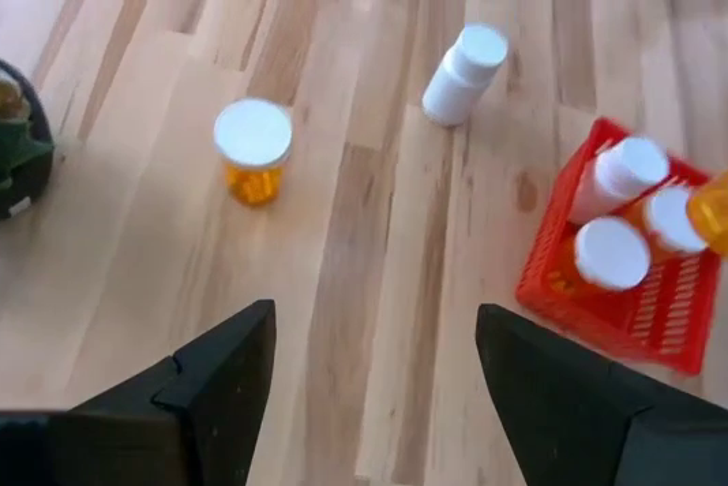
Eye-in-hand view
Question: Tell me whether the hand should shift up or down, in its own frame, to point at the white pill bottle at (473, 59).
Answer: Up

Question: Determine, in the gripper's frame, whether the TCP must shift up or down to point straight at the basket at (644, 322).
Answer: Down

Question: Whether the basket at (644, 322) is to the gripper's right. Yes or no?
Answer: Yes

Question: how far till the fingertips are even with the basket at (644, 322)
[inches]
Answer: 7.2 in

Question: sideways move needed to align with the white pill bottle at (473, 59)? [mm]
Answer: 78 mm to the right

